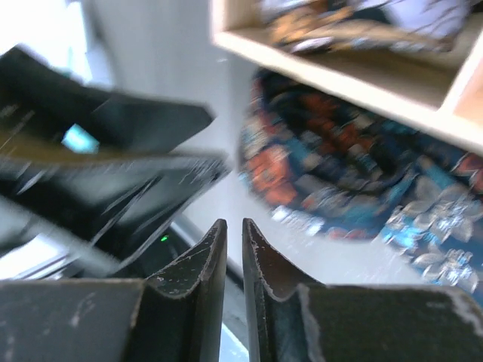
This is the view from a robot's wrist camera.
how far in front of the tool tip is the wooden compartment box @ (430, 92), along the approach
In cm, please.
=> around 1.1 centimeters
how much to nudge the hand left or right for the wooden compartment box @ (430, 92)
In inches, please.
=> right: 2.8 inches
